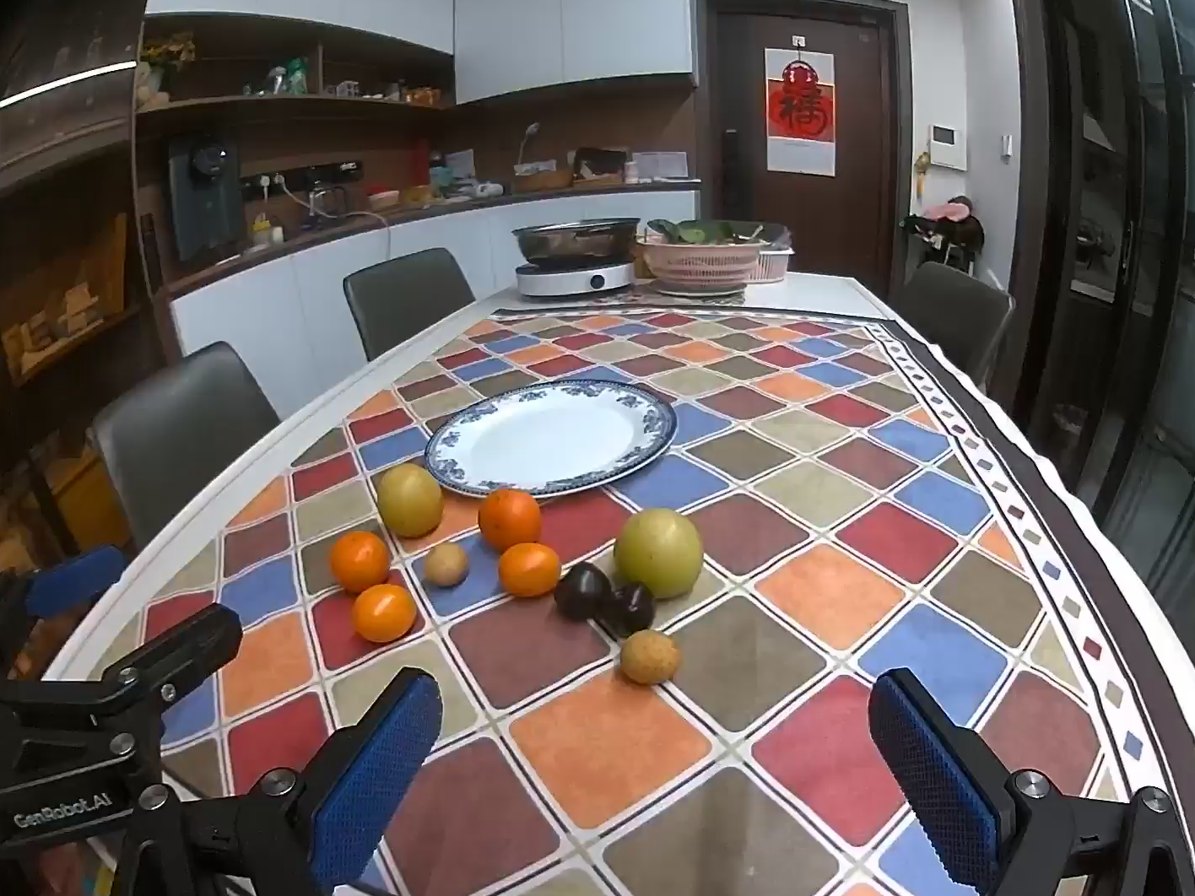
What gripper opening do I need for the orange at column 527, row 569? about 3.4 centimetres
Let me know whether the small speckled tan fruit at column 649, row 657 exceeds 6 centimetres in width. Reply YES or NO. NO
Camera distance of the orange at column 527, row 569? about 27.4 centimetres
